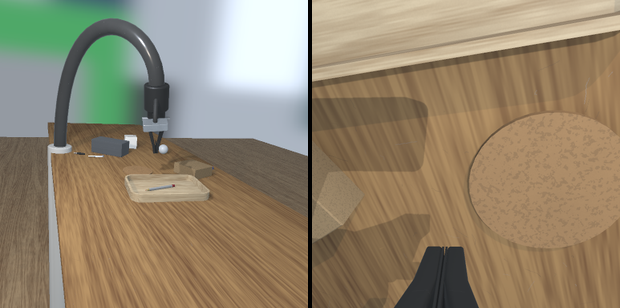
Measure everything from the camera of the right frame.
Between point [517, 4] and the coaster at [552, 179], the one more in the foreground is point [517, 4].
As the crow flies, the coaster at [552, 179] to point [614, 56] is 76 millimetres.
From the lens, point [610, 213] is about 189 millimetres away.
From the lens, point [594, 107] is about 164 millimetres away.
